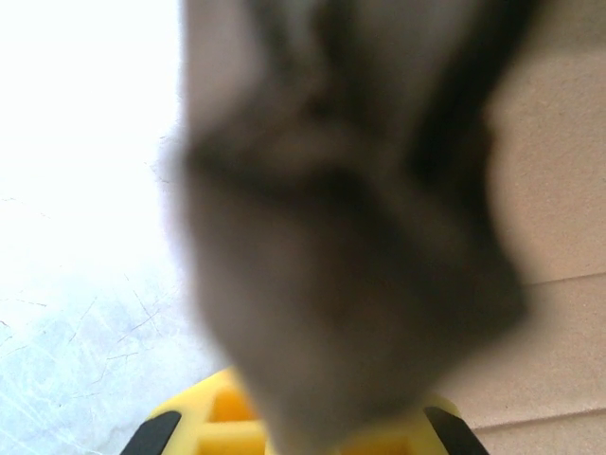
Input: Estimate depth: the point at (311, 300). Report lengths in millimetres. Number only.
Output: 161
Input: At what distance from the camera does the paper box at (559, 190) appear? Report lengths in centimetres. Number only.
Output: 18.0
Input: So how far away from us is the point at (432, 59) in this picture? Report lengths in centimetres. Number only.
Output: 22.0
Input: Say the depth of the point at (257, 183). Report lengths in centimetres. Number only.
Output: 19.1
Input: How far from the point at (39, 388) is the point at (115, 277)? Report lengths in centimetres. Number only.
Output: 5.4
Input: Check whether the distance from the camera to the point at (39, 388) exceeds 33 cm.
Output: Nope.
